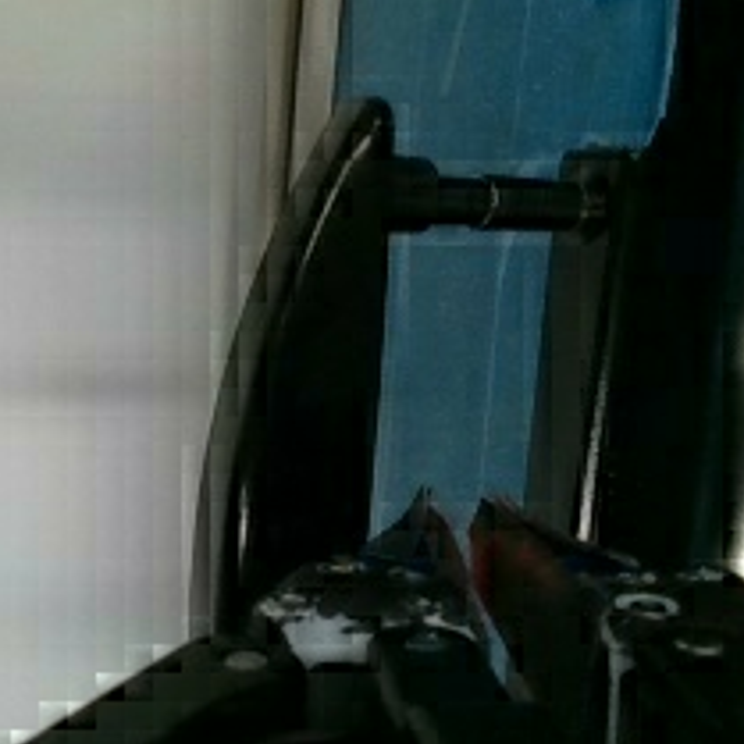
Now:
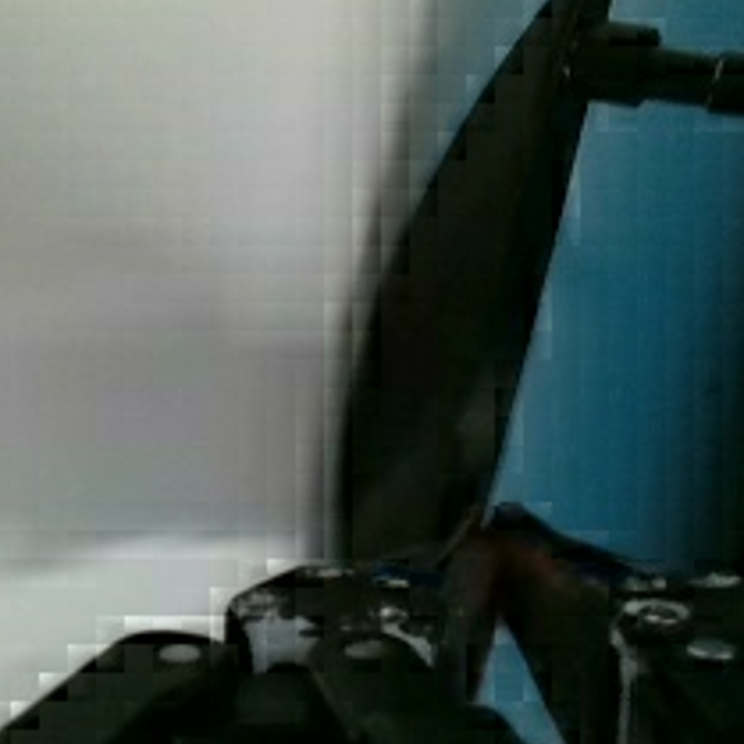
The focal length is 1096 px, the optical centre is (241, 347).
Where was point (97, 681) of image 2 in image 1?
on the gripper
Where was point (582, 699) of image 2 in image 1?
on the gripper
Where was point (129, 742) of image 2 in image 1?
on the gripper
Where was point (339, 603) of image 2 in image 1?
on the gripper
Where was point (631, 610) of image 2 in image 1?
on the gripper
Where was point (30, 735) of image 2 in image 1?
on the gripper
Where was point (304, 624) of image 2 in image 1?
on the gripper
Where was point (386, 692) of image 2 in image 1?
on the gripper
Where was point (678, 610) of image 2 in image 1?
on the gripper
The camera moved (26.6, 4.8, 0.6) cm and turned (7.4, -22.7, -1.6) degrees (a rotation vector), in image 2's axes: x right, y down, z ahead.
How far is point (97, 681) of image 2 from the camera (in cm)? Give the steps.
In image 1: it moves with the camera, so can't triangulate
Depth ≈ 10.4 cm
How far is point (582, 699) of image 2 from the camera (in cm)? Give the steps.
In image 1: it moves with the camera, so can't triangulate
Depth ≈ 14.5 cm
